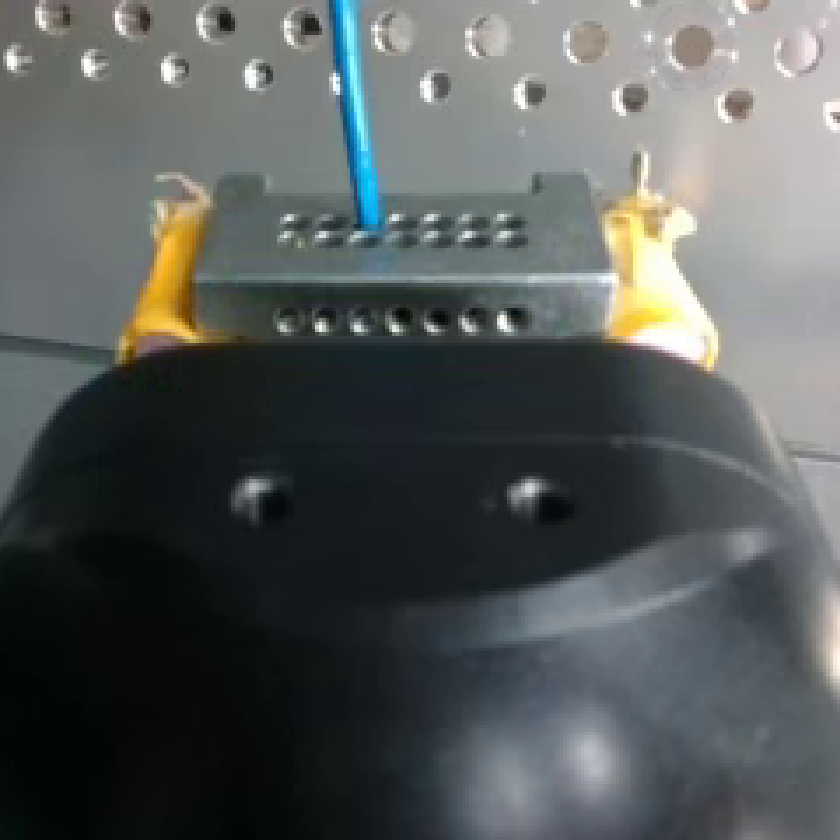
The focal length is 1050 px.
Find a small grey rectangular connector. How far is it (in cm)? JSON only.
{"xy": [484, 264], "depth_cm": 11.9}
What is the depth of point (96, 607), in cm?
7.3
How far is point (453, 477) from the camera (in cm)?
7.7
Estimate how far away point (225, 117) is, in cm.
23.8
